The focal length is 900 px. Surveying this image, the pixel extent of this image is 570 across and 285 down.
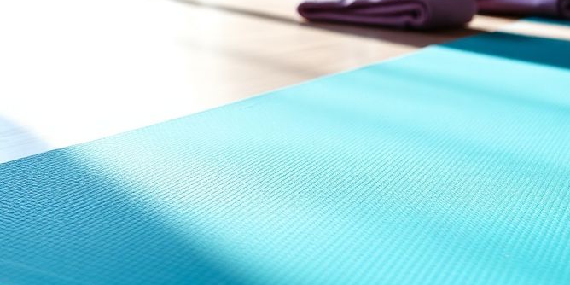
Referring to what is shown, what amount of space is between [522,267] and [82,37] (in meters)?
1.26

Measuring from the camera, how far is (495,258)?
0.67 metres

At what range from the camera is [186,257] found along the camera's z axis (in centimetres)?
65

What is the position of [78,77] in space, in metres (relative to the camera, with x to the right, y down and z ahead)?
(-0.31, -0.10, 1.34)

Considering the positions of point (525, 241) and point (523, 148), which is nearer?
point (525, 241)

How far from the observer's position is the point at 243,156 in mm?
919

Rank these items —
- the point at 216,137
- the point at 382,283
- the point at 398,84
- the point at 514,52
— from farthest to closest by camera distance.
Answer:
the point at 514,52 > the point at 398,84 > the point at 216,137 > the point at 382,283

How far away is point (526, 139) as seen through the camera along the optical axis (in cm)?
107

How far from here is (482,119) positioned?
1.17m

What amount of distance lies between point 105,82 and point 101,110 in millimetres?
193

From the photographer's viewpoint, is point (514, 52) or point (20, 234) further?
point (514, 52)

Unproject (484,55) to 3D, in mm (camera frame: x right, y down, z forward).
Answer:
(383, -167, 1730)

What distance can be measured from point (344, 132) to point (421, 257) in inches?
15.4

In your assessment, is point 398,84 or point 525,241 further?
point 398,84

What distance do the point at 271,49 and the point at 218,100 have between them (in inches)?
20.0

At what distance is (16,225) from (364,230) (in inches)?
10.7

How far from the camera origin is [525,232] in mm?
733

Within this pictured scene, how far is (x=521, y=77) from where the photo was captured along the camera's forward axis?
150 centimetres

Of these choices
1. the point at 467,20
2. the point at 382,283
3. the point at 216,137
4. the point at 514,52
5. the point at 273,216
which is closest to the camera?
the point at 382,283

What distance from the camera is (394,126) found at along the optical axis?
1.09 meters

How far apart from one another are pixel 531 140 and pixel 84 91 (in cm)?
60

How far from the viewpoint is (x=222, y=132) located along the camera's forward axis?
3.34ft

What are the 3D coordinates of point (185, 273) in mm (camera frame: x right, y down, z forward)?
(-69, 90, 621)
